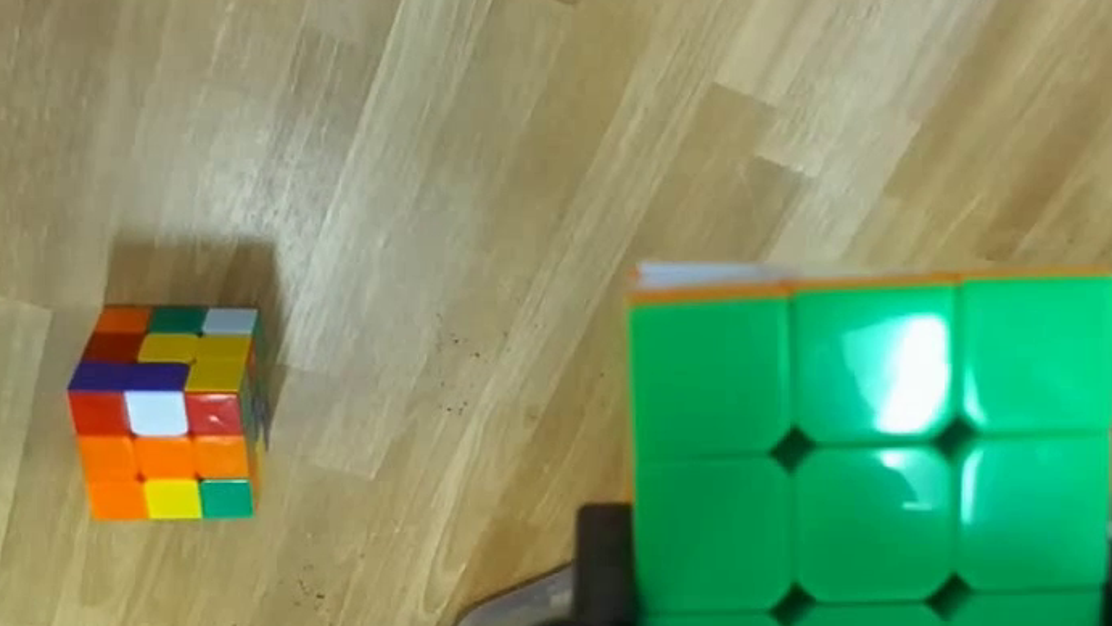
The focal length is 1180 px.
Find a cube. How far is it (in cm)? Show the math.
Pixel: (168, 406)
Opposite edges: (168, 306), (168, 518)
Size in the image = 518 − 306 = 212 px
Actual size ≈ 7.6 cm
Distance = focal length × actual size ÷ size in the image = 1180 × 7.6 ÷ 212 = 42.3 cm
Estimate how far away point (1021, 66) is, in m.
0.412
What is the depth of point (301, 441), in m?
0.470
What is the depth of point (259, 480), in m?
0.439
